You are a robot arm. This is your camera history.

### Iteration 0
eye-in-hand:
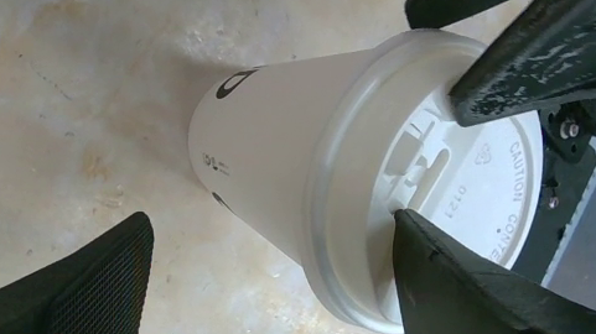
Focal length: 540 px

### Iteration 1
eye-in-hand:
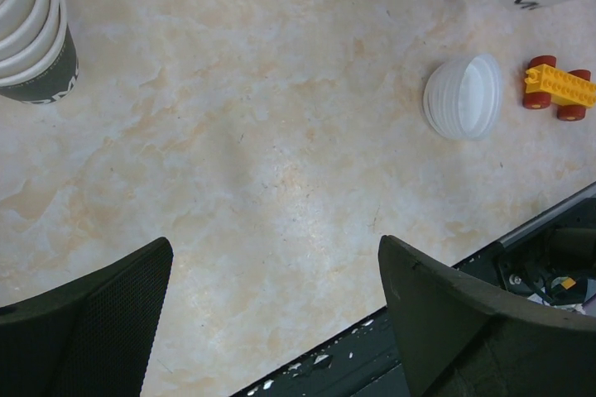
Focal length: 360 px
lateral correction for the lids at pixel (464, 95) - 20.9 centimeters to the right
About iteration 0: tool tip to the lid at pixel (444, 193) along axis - 0.5 centimeters
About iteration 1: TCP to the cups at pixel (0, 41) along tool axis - 8.2 centimeters
